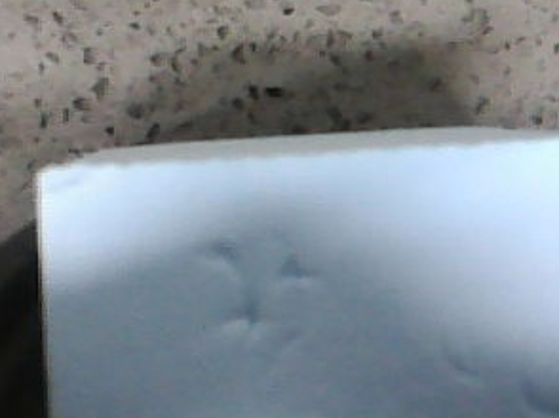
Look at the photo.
### Can you tell me which is farther away, the spot at pixel x=92, y=145 or the spot at pixel x=196, y=274? Use a full sentence.
As for the spot at pixel x=92, y=145 and the spot at pixel x=196, y=274, the farther away is the spot at pixel x=92, y=145.

### depth from camera for the spot at pixel x=158, y=116
Use a full sentence.
In camera coordinates, the spot at pixel x=158, y=116 has a depth of 0.148 meters.

### how far is the spot at pixel x=92, y=145 from the spot at pixel x=196, y=274 in real life
Use a full sentence.
Measured in 3D, the distance from the spot at pixel x=196, y=274 to the spot at pixel x=92, y=145 is 0.062 meters.

### Who's closer to the camera, the spot at pixel x=2, y=164 or the spot at pixel x=29, y=341? Use a full sentence.
The nearer to the camera, of the spot at pixel x=2, y=164 and the spot at pixel x=29, y=341, is the spot at pixel x=29, y=341.

### Can you tell how far the spot at pixel x=242, y=247 is from the camera? Use a full sentence.
The distance between the lens and the spot at pixel x=242, y=247 is 0.092 meters.

### In this picture, how far from the camera is the spot at pixel x=215, y=33? Use a full sentence.
The image puts the spot at pixel x=215, y=33 at a depth of 0.148 meters.

### How far is the spot at pixel x=2, y=164 located from the spot at pixel x=215, y=33? Use a full sentence.
The spot at pixel x=215, y=33 lies at a distance from the spot at pixel x=2, y=164 of about 0.038 meters.

